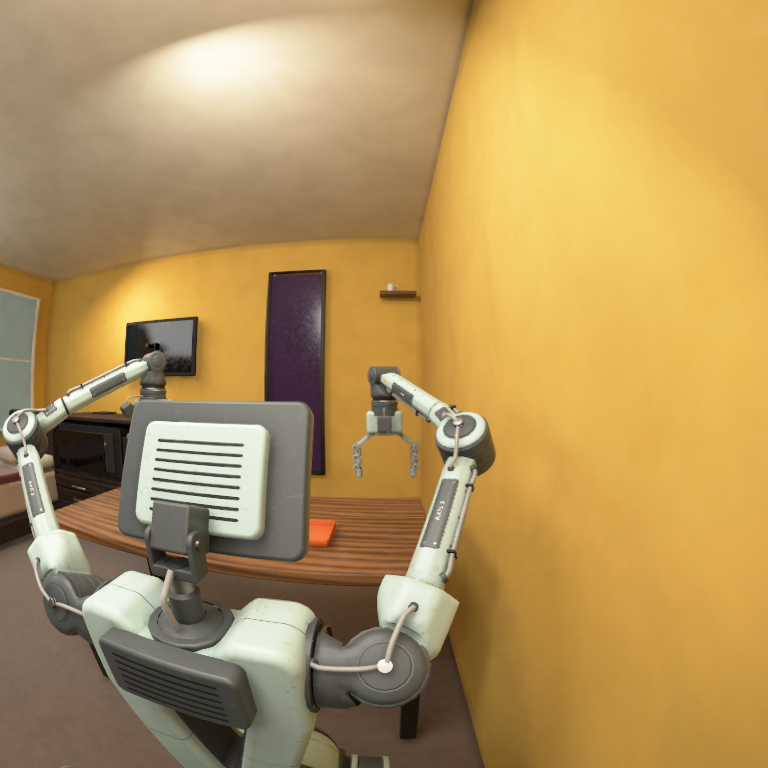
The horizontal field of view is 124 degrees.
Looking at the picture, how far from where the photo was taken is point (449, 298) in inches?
68.97

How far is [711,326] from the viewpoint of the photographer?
250 millimetres

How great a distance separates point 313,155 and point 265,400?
6.778ft

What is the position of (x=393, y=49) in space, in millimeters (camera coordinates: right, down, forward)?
(40, -1408, 1023)

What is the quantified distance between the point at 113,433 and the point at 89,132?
7.056ft

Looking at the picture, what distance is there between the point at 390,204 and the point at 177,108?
1.695 metres

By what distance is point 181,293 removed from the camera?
3136 millimetres

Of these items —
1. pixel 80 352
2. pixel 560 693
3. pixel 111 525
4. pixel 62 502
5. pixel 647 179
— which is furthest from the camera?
pixel 80 352

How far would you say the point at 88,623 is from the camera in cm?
23.7

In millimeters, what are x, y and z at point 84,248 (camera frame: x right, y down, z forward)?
(-3034, -1373, 2504)

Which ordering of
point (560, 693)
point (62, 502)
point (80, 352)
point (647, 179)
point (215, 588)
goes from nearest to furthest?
1. point (647, 179)
2. point (560, 693)
3. point (215, 588)
4. point (62, 502)
5. point (80, 352)

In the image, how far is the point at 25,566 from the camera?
4.412 feet

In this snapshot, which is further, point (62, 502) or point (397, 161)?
point (62, 502)

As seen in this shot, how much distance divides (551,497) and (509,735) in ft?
2.358

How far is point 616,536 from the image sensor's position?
1.323ft

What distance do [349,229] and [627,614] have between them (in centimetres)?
316.6

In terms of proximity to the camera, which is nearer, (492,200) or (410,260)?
(492,200)

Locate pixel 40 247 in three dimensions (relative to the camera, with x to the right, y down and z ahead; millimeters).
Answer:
(-3468, -1378, 2184)

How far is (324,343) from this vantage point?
120.96 inches

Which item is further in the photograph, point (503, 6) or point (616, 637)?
point (503, 6)

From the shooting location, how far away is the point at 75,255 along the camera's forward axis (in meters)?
2.595

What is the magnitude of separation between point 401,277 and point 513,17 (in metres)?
2.628

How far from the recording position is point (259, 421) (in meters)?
0.400
